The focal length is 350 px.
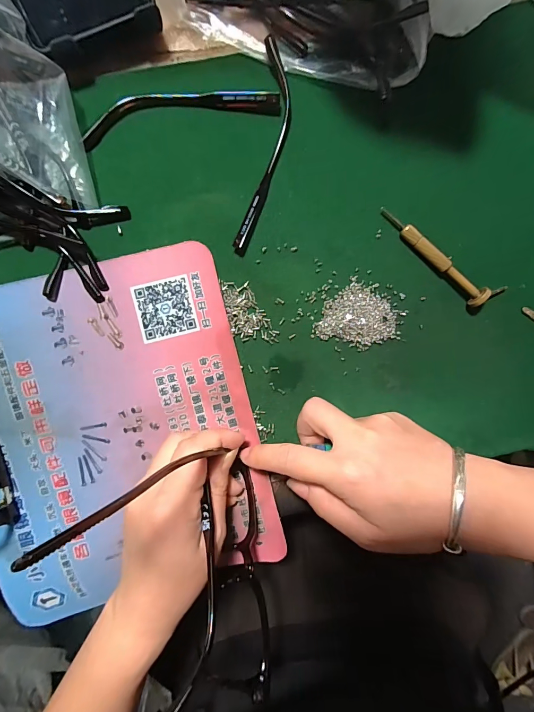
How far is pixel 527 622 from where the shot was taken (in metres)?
1.200

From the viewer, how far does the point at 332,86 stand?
23.1 centimetres

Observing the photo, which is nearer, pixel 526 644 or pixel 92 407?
pixel 92 407

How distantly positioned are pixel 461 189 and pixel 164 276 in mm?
216

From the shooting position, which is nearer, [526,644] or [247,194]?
[247,194]

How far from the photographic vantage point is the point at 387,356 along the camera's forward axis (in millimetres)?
252

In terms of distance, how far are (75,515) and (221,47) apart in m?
0.332

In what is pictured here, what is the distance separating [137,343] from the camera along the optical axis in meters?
0.236

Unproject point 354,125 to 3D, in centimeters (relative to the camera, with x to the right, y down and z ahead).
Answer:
(5.9, -15.7, 23.5)

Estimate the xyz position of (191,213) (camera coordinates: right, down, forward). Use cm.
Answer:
(-5.1, -9.7, 23.5)

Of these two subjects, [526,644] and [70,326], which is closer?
[70,326]

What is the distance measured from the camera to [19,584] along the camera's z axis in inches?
9.43

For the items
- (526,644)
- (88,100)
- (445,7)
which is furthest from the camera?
(526,644)

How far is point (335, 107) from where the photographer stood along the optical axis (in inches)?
9.18

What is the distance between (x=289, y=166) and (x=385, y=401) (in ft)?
0.588

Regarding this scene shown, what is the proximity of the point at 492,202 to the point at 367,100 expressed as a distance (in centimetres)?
11.3

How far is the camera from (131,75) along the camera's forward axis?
226mm

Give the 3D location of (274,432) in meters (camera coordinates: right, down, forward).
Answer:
(0.006, 0.055, 0.250)

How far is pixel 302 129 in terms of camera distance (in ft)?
0.767

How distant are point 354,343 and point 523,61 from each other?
0.223 meters

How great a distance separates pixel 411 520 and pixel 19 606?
0.889 feet

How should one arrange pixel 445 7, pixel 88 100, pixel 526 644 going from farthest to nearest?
pixel 526 644, pixel 88 100, pixel 445 7

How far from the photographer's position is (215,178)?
233 mm
